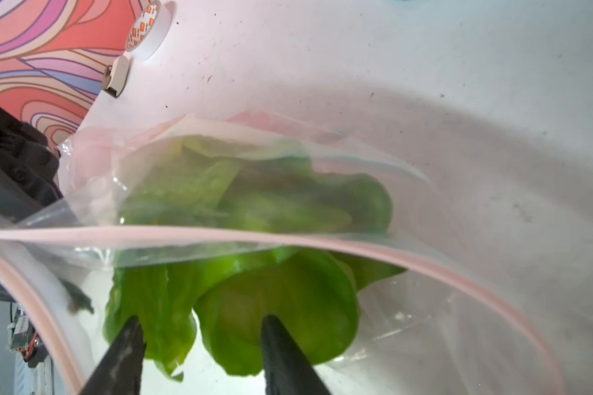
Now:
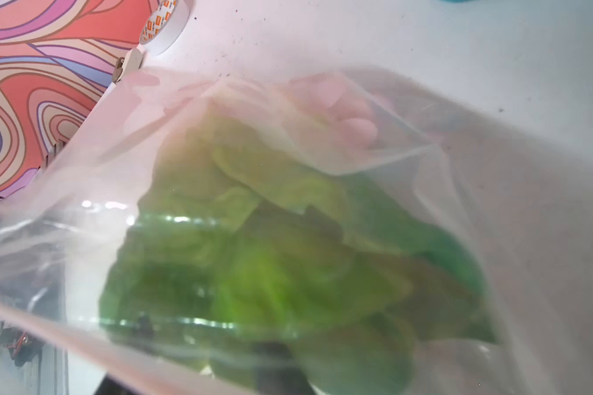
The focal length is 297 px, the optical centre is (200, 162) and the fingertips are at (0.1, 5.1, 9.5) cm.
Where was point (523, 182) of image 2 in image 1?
[460, 157]
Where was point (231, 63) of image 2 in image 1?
[213, 65]
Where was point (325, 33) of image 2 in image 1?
[294, 32]
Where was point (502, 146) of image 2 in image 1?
[443, 127]
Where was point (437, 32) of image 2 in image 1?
[389, 28]
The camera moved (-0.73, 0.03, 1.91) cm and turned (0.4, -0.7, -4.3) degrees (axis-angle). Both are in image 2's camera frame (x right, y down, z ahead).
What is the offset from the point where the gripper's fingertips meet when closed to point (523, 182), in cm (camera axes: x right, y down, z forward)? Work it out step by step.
Match in image 1: (460, 157)
Lens distortion: small
Without the rotation = (460, 157) rotated by (-0.4, 0.7, 4.3) degrees = (466, 179)
Shift in x = 466 - 523 = -57 px
Pixels from centre = 466 - 200 = 266 px
Depth = (focal length × move right - pixels from centre × move ahead) / shift = (297 × (-0.73) - 266 × 1.91) / (-57) = (-216.81 - 508.06) / (-57) = -724.87 / (-57) = 12.7 cm
Right of the camera = (x - centre x) × depth / focal length = (523 - 200) × 12.7 / 297 = 13.8 cm
Down from the camera = (y - centre y) × depth / focal length = (182 - 162) × 12.7 / 297 = 0.9 cm
Offset = (right, down, depth) - fingertips = (13.8, 0.9, 12.7) - (0.1, 5.1, 9.5) = (13.7, -4.2, 3.2) cm
Between the fingers? no
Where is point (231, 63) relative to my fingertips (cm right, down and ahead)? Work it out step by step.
Match in image 1: (213, 65)
Lens distortion: small
Without the rotation = (213, 65) rotated by (-0.4, 0.7, 4.3) degrees = (224, 69)
Shift in x = 224 - 231 = -7 px, too small to triangulate
Depth by eye ≈ 31.6 cm
Right of the camera ≈ 3.3 cm
Down from the camera ≈ -9.8 cm
Offset = (right, down, depth) - fingertips = (3.3, -9.8, 31.6) - (0.1, 5.1, 9.5) = (3.2, -14.9, 22.1) cm
Between the fingers? no
